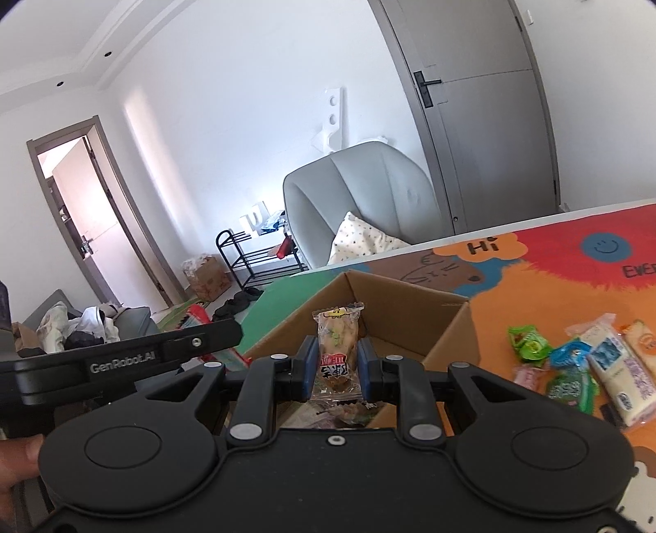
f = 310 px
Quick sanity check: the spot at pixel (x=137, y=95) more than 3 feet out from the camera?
Yes.
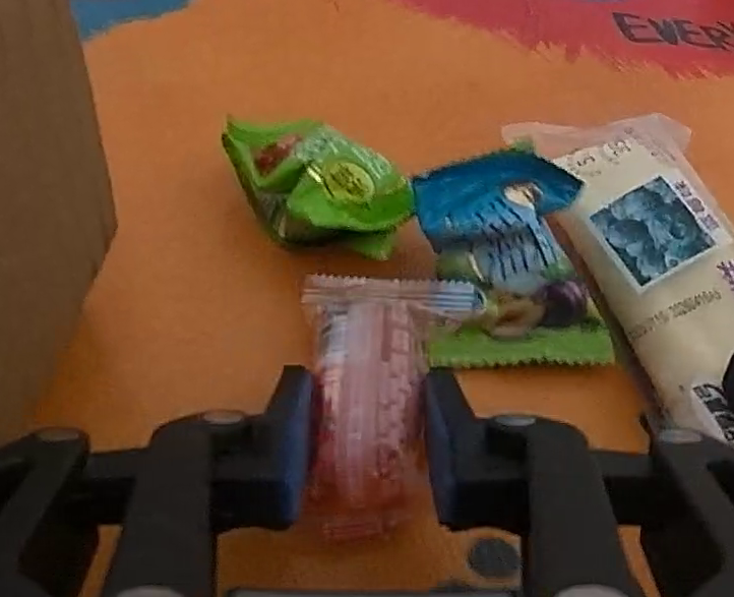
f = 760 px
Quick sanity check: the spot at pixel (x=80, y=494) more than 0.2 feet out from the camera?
Yes.
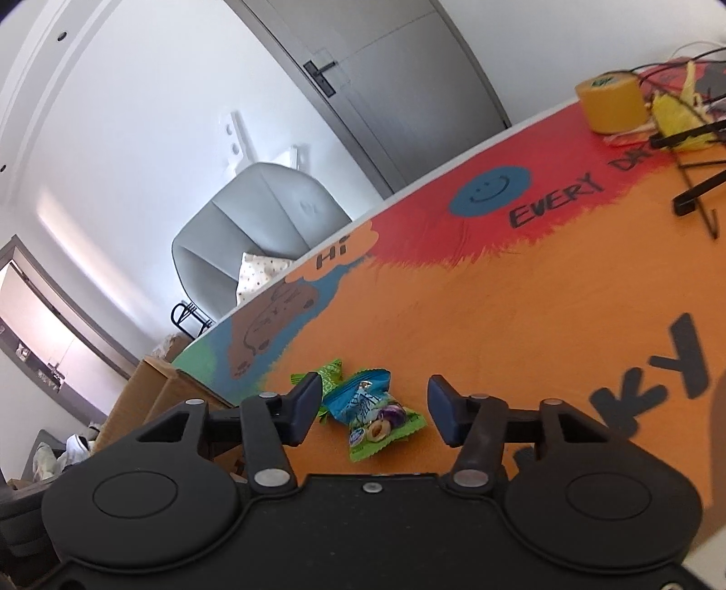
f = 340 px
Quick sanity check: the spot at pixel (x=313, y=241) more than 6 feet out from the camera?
No.
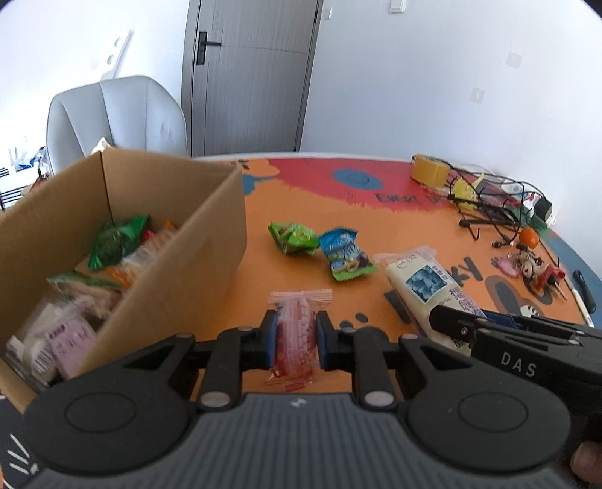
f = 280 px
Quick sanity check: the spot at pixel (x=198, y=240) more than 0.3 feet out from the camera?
Yes.
